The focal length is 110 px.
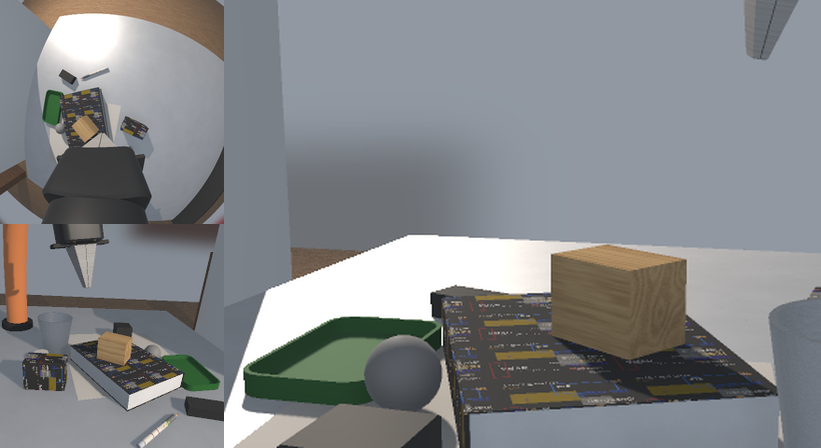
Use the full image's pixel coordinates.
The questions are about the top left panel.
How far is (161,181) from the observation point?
35.9cm

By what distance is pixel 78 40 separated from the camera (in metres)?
0.36

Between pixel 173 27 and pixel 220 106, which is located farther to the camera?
pixel 173 27

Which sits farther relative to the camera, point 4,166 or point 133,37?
point 4,166

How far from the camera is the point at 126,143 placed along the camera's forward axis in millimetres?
365

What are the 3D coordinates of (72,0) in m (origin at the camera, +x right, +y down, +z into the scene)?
(-0.769, -2.291, 1.167)

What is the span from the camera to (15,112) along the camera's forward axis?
0.47 meters

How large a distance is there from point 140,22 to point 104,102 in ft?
1.25

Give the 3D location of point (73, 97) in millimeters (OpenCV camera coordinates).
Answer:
(-129, -49, 336)

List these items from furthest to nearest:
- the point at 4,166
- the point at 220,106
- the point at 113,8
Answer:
the point at 113,8 > the point at 4,166 > the point at 220,106

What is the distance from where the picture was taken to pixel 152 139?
35.4 centimetres

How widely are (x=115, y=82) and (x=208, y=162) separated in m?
0.59

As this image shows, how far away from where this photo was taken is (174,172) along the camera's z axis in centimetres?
35.1

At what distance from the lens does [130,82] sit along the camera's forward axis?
350 mm

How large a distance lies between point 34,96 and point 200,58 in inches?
30.20

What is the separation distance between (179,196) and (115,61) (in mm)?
720

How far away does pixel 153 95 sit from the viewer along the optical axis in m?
0.34
